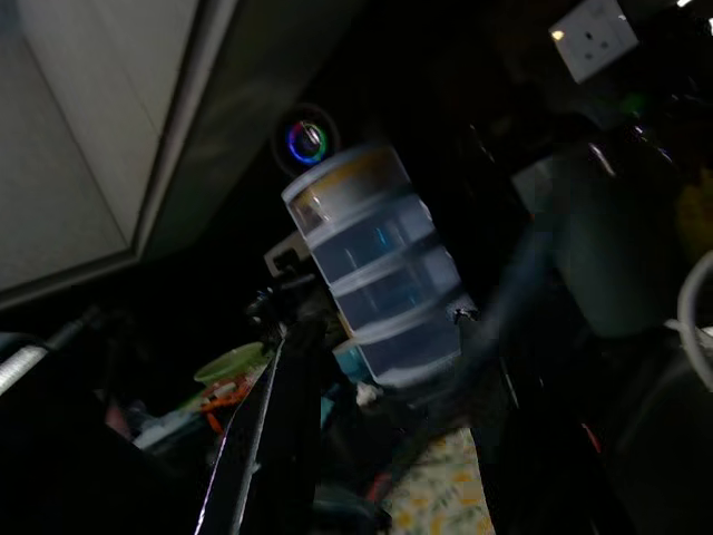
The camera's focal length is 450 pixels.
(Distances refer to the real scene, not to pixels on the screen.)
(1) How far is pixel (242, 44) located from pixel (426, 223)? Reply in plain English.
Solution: From pixel (242, 44) to pixel (426, 223) it is 394mm.
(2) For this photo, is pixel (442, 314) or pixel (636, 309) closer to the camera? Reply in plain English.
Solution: Between pixel (442, 314) and pixel (636, 309), the one that comes first in depth is pixel (636, 309).
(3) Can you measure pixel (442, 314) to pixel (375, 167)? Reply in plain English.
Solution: The segment joining pixel (442, 314) and pixel (375, 167) has a length of 265mm.
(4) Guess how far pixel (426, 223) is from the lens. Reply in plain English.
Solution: Judging by eye, pixel (426, 223) is 762mm from the camera.
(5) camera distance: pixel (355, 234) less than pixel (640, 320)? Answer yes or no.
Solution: no
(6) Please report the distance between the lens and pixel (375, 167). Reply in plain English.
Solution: The estimated depth of pixel (375, 167) from the camera is 733mm.
